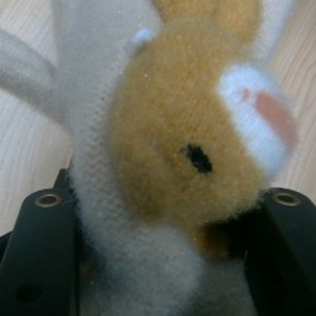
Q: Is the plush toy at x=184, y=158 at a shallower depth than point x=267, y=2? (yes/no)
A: Yes.
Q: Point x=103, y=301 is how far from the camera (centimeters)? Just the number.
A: 7.4
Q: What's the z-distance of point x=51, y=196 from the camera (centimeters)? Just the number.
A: 7.4
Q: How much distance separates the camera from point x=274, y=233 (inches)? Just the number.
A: 2.7
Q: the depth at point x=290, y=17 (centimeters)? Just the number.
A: 23.5
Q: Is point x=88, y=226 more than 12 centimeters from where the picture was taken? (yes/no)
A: No.
